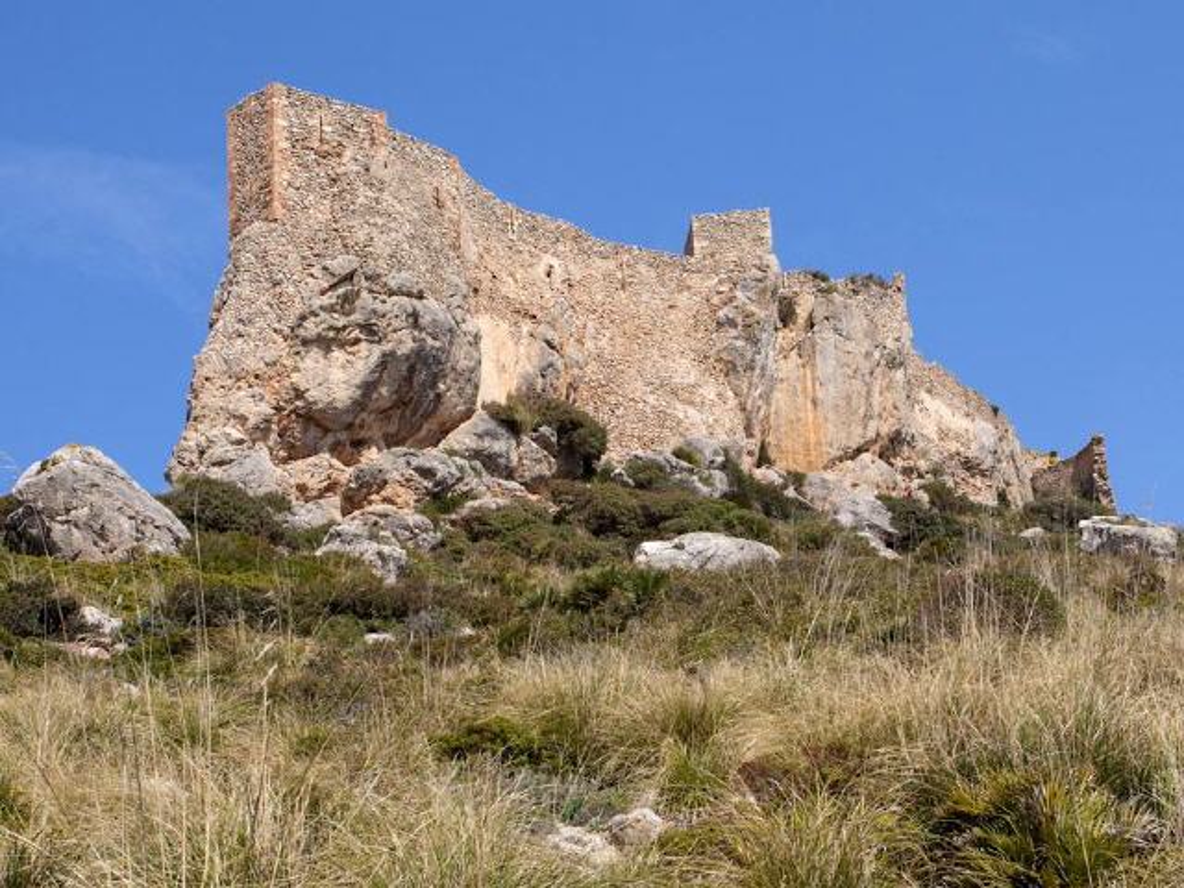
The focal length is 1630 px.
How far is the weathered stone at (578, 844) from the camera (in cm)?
604.7
